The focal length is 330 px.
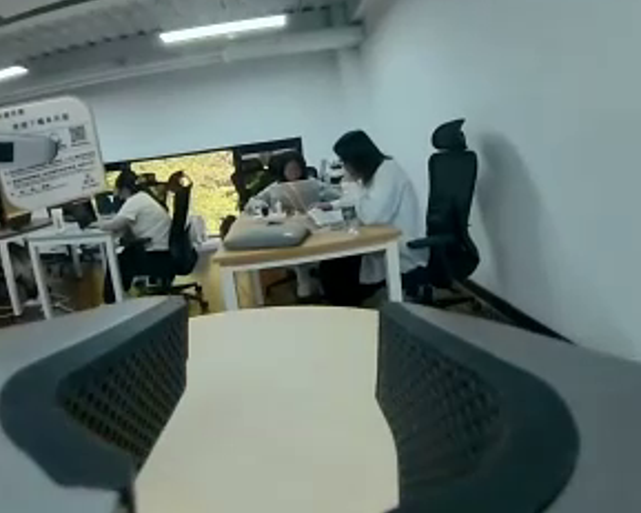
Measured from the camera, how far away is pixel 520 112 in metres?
1.38

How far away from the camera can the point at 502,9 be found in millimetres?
1200

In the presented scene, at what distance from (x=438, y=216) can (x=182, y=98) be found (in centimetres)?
348.3

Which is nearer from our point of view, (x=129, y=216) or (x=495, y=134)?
(x=495, y=134)

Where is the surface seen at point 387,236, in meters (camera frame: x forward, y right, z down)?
(1.396, 0.272, -0.076)

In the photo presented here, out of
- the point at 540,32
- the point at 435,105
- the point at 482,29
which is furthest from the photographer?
the point at 435,105

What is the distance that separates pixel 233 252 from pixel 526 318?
153.8 centimetres

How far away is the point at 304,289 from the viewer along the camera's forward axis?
252.7 cm

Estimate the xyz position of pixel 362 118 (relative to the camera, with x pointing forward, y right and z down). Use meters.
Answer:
(3.741, 0.529, -1.590)

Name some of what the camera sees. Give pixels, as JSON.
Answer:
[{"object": "white printed card", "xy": [74, 167]}]

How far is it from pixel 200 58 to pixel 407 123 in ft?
7.67

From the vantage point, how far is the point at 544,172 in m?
1.37

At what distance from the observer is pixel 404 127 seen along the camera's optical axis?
2729 mm

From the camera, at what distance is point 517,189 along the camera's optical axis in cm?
158.7

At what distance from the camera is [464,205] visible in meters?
1.69

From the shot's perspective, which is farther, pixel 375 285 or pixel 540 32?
pixel 375 285

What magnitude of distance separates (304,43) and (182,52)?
1.41 meters

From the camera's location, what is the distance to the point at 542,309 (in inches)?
64.09
